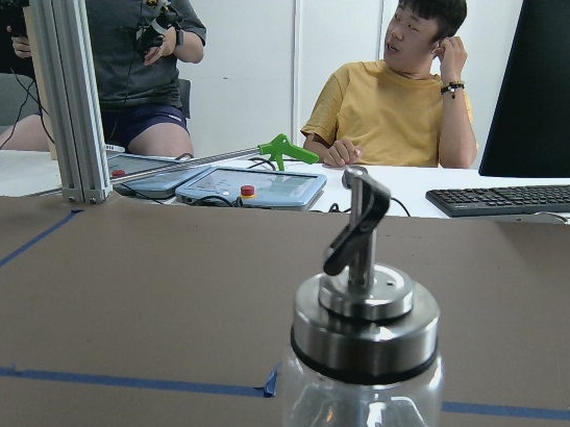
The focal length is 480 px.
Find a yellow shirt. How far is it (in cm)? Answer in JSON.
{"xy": [388, 111], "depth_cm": 150.9}
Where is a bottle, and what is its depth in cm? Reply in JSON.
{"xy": [360, 377], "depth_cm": 15.1}
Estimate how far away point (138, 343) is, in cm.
41.7
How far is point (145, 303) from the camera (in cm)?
47.6
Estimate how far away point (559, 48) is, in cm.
70.6
